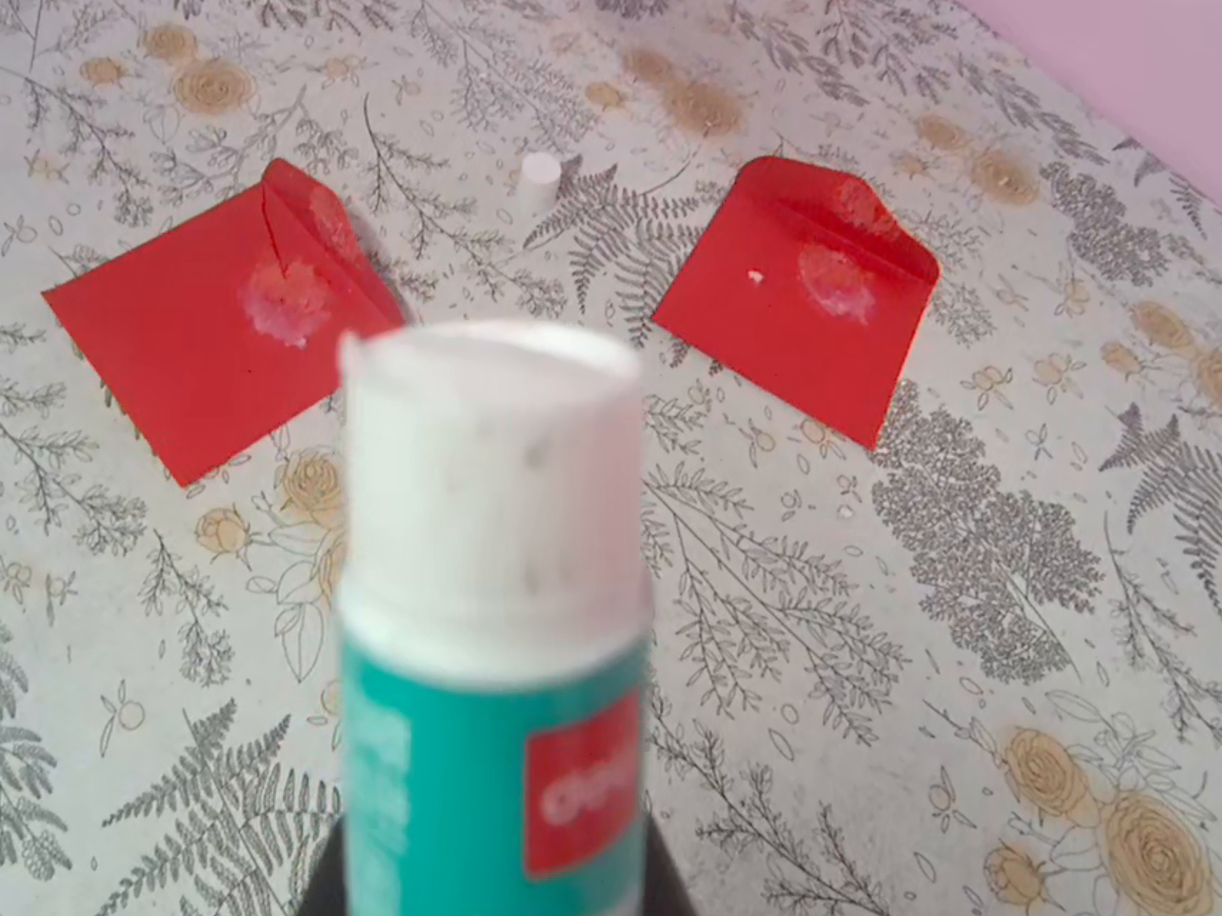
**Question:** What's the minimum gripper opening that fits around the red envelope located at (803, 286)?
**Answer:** I'd say 10.4 centimetres.

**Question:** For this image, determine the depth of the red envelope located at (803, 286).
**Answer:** Its depth is about 45.1 centimetres.

